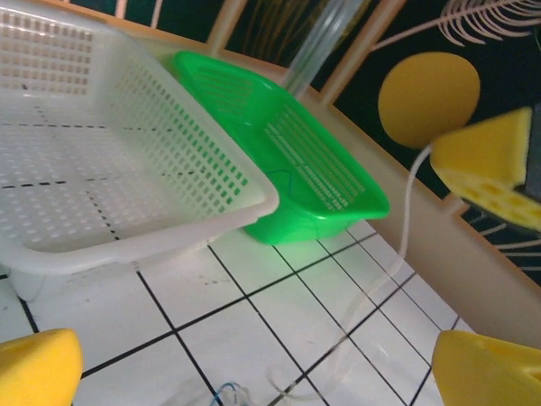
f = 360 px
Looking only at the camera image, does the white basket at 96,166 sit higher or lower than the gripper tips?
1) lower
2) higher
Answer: 2
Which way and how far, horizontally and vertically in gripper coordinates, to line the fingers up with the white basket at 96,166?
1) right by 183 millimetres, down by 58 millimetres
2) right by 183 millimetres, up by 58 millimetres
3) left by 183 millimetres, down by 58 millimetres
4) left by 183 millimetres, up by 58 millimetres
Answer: 3
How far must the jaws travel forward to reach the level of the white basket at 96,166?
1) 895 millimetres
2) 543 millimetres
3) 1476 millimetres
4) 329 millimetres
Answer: 4
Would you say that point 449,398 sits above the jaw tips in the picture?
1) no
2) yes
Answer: 1
